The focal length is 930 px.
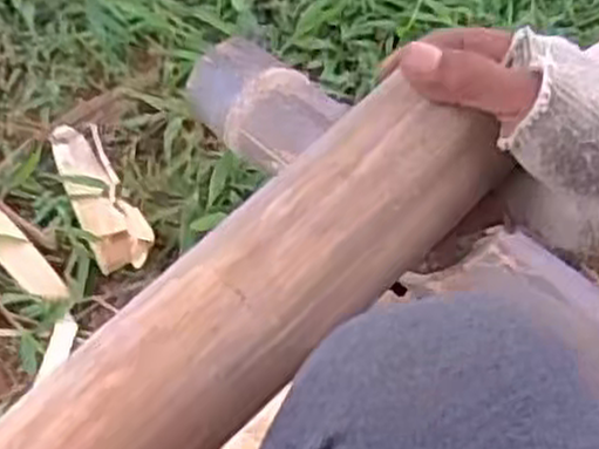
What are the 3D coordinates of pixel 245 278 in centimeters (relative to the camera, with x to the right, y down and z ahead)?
(-2.2, 2.3, 39.7)

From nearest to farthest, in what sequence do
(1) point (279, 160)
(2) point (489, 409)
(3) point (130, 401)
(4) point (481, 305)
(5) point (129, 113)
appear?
(2) point (489, 409), (4) point (481, 305), (3) point (130, 401), (1) point (279, 160), (5) point (129, 113)

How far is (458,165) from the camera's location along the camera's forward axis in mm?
414

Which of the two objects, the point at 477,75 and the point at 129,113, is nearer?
the point at 477,75

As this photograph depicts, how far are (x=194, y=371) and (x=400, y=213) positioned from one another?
0.110 m

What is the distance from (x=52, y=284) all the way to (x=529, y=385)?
68.4 centimetres

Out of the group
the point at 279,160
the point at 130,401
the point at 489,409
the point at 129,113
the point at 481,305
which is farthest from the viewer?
the point at 129,113

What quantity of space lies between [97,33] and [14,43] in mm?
111

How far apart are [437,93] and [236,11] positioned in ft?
2.695

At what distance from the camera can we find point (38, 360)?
868mm

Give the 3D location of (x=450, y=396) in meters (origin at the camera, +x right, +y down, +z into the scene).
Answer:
(0.048, 0.055, 0.294)

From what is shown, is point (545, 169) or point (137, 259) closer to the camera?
point (545, 169)

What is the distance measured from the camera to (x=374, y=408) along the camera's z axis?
30.0 centimetres

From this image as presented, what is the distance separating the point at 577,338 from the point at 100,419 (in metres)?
0.415

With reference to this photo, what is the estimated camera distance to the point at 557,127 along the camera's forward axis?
0.387 m

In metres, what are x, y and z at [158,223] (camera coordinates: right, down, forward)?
(-0.143, -0.001, 0.974)

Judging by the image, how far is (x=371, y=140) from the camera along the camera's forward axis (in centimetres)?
41.6

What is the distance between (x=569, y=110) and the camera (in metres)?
0.387

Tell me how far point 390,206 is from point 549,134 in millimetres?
75

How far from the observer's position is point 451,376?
0.980ft

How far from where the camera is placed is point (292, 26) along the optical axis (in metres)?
1.191

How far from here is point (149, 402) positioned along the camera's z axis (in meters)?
0.386
